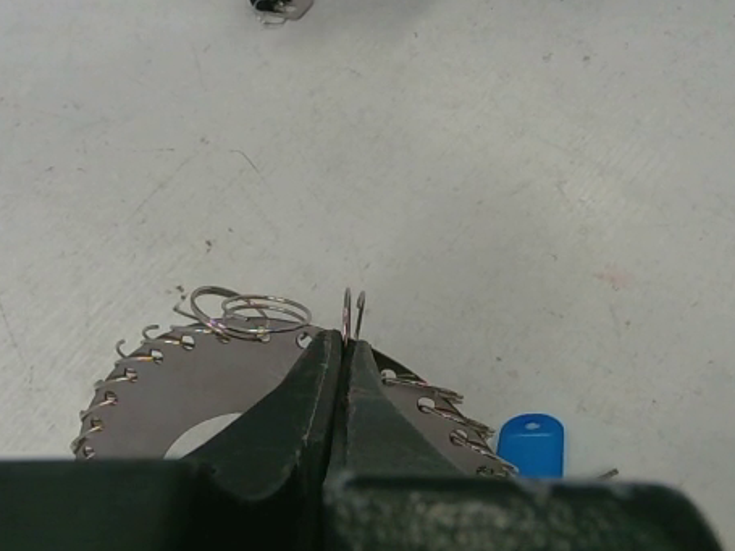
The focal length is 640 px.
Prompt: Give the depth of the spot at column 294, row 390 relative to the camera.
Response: 10.6 cm

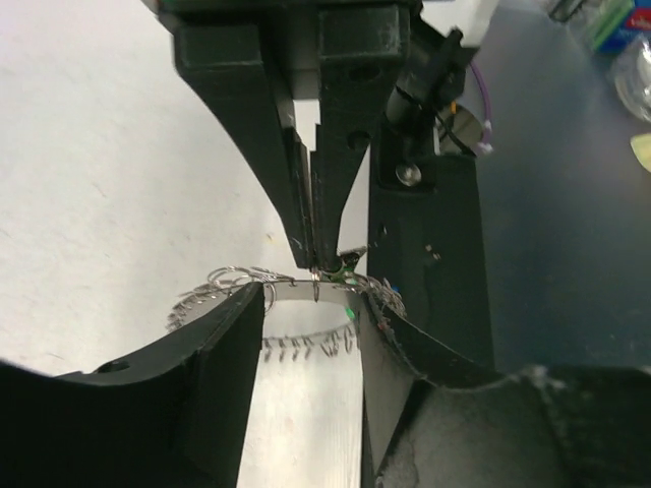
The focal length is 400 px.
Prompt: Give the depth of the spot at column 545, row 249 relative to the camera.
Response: 46.3 cm

